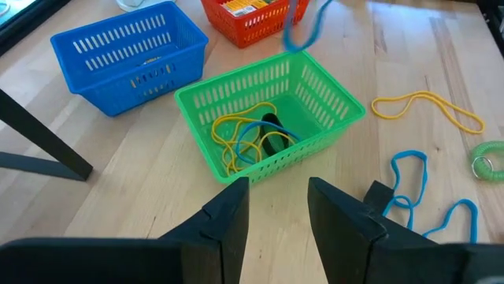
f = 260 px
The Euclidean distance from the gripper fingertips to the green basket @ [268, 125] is 17.4 cm.
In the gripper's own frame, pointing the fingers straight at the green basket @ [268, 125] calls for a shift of 0.4 cm right and 2.1 cm down.
